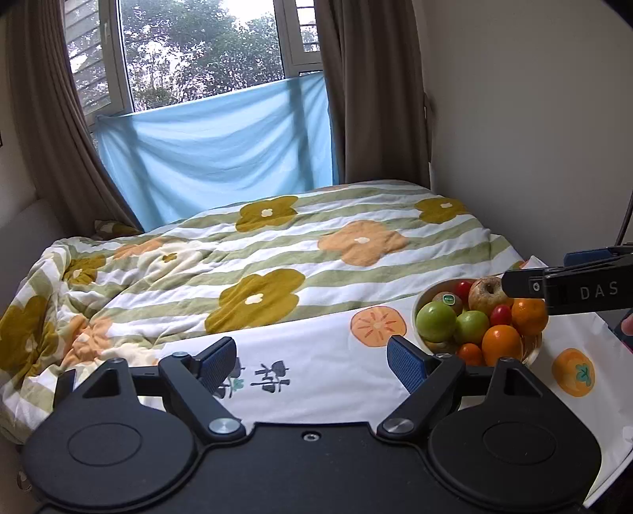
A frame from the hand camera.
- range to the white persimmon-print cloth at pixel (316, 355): 397 mm
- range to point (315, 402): 336 mm
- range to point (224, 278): 921 mm
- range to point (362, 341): 407 mm
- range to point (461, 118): 1069 mm
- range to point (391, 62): 1167 mm
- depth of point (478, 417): 59 mm
